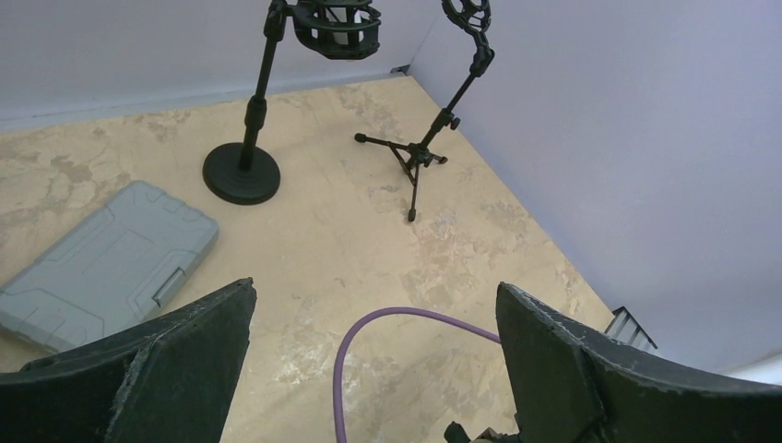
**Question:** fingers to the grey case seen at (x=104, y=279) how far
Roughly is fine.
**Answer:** Approximately 38 cm.

